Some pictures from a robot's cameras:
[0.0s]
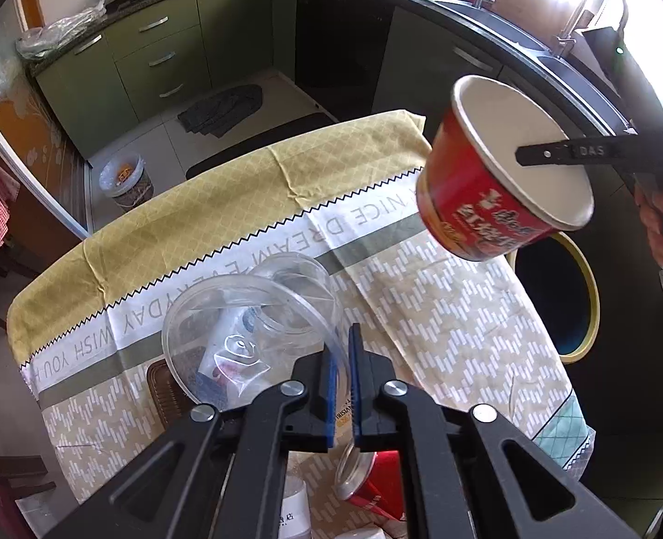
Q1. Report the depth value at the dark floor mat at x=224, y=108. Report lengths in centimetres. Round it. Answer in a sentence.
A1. It's about 136cm away.

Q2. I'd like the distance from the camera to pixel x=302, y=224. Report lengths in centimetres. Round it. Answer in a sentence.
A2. It's about 28cm away.

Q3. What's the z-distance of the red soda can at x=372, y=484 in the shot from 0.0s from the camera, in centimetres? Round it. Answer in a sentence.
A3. Its depth is about 14cm.

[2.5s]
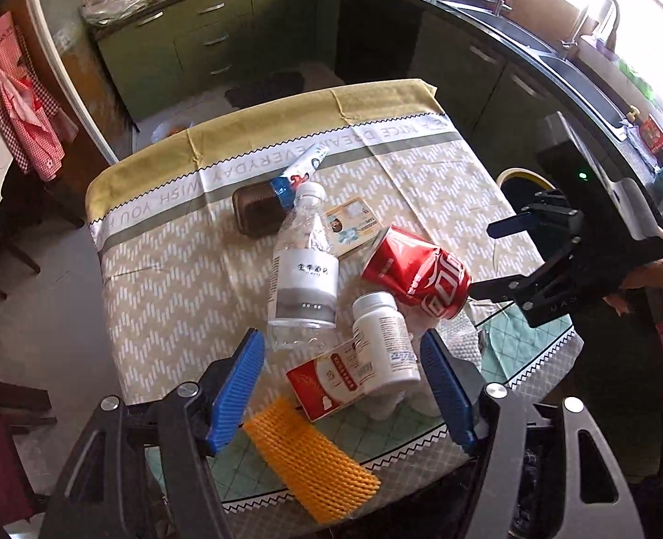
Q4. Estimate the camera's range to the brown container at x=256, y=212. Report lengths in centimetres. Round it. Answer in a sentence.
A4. The brown container at x=256, y=212 sits about 32cm away.

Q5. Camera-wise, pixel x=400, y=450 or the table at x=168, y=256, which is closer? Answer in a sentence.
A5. That would be pixel x=400, y=450.

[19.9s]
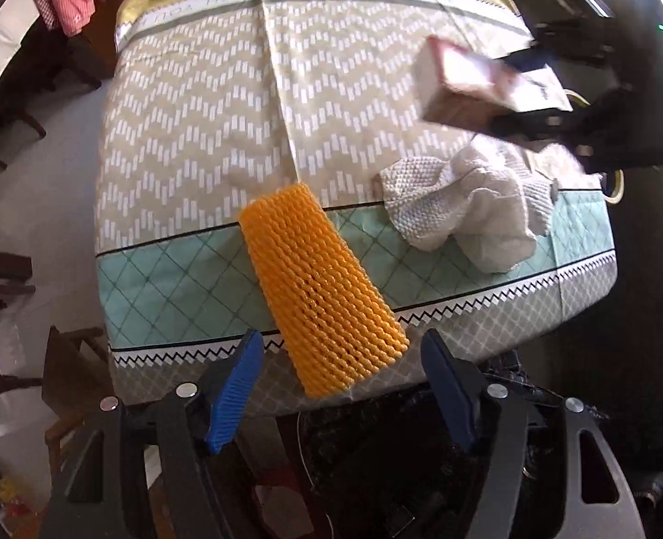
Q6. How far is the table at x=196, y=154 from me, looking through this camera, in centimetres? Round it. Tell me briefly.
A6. Estimated at 20cm.

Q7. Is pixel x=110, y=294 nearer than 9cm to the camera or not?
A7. nope

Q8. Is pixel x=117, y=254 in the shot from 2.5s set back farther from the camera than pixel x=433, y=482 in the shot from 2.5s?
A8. yep

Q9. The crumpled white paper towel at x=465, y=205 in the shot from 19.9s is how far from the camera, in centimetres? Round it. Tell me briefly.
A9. Around 19cm.

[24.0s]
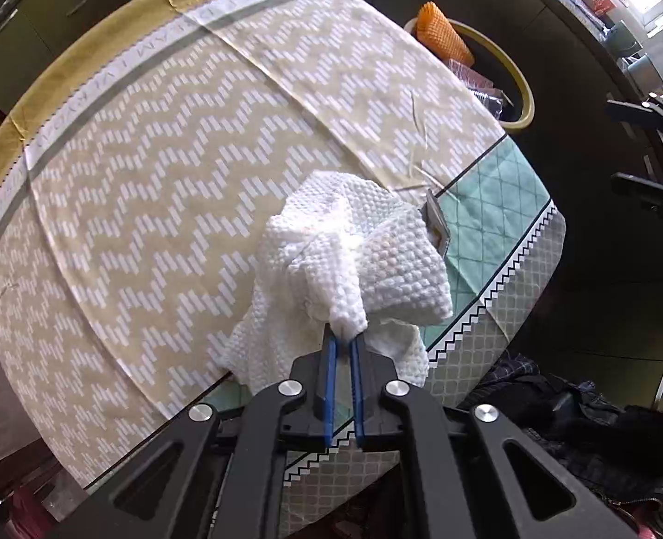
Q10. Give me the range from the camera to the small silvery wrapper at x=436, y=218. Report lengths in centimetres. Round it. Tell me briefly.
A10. Approximately 20cm.

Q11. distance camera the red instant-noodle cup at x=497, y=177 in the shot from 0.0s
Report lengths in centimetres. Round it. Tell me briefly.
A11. Roughly 12cm from the viewpoint.

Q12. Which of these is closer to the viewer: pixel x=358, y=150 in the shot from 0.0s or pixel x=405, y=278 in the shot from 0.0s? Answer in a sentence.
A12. I'd say pixel x=405, y=278 in the shot from 0.0s.

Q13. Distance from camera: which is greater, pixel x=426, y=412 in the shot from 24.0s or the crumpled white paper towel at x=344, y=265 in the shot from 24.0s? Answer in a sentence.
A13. The crumpled white paper towel at x=344, y=265 in the shot from 24.0s, it's more distant.

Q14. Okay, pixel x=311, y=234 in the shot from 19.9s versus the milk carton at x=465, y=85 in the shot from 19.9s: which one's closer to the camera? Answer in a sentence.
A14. It looks like the milk carton at x=465, y=85 in the shot from 19.9s is nearer.

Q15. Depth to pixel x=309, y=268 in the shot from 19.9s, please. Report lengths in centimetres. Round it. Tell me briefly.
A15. 18cm.

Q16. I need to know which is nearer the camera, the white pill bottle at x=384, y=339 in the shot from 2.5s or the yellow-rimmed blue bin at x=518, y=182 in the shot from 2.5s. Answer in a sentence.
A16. That's the white pill bottle.

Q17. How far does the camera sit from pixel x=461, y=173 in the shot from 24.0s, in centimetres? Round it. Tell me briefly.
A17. 22cm.

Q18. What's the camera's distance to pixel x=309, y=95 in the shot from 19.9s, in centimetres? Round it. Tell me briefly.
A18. Looks like 21cm.

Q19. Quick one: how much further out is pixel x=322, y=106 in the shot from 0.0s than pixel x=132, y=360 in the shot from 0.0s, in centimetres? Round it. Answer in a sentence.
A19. That's about 109cm.

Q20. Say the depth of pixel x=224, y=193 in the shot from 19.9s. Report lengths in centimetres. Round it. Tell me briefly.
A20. Looks like 20cm.

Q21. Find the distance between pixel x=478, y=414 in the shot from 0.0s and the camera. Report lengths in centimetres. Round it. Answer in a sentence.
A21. The depth is 6cm.

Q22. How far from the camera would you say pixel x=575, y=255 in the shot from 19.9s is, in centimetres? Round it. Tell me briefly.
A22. Roughly 23cm.

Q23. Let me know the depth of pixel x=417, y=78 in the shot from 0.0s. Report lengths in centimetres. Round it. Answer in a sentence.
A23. It's 73cm away.

